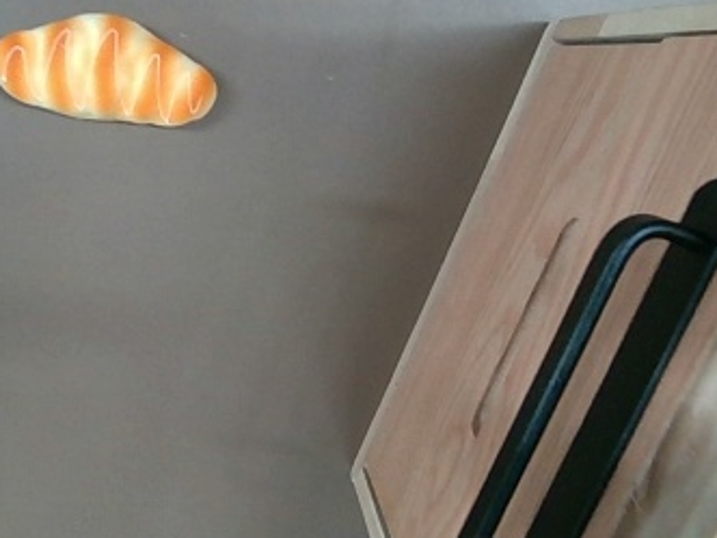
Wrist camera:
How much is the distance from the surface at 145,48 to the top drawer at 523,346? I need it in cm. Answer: 27 centimetres
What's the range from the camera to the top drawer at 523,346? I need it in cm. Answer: 42 centimetres
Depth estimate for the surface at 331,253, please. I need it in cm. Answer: 56 centimetres
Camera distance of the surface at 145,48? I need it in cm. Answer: 48 centimetres
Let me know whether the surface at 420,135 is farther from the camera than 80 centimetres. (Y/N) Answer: N
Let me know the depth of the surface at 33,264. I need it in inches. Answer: 21 inches
